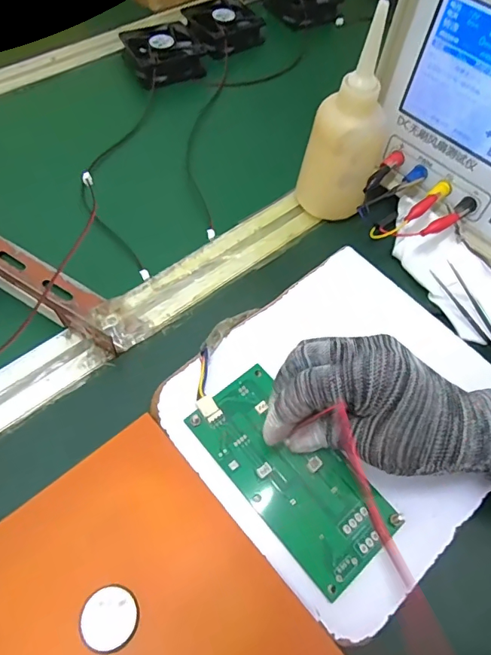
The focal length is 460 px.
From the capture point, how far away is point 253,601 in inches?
9.85

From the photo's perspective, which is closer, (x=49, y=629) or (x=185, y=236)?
(x=49, y=629)

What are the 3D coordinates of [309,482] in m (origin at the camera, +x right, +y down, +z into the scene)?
(0.040, 0.096, 0.282)

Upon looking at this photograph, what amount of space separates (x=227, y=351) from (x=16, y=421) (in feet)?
0.494

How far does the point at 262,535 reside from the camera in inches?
10.50

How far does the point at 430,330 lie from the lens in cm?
34.8

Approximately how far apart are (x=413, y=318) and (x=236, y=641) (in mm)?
247

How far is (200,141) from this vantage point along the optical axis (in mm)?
533

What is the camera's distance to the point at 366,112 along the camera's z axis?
0.344 meters

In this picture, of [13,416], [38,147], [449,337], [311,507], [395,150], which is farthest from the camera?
[38,147]

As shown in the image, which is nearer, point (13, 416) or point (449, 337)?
point (13, 416)

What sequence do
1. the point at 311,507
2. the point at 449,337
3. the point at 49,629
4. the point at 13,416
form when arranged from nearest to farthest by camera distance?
the point at 49,629 → the point at 311,507 → the point at 13,416 → the point at 449,337

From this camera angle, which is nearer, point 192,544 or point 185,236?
point 192,544

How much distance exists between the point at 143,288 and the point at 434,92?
0.274 m

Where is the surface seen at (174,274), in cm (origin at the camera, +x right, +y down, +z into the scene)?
(-5.9, -4.4, 37.9)

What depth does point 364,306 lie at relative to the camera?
358mm

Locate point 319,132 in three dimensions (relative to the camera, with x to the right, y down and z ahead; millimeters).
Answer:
(60, -157, 367)

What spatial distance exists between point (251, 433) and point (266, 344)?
6.7cm

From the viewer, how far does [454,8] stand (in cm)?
30.9

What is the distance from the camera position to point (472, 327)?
1.180 ft

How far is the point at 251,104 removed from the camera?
0.528m

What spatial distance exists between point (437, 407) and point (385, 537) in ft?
0.287

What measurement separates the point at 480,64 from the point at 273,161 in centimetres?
27.3
